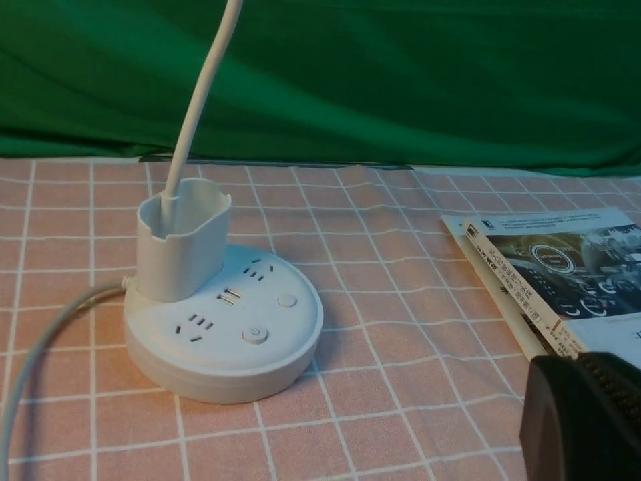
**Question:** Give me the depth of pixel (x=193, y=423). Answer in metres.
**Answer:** 0.365 m

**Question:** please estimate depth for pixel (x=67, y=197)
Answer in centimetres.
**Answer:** 51.8 cm

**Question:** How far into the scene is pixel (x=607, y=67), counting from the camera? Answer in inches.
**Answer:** 26.2 in

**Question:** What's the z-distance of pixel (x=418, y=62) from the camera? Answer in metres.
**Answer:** 0.607 m

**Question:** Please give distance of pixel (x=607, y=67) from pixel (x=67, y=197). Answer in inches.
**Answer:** 22.6 in

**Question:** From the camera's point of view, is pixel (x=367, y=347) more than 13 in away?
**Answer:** Yes

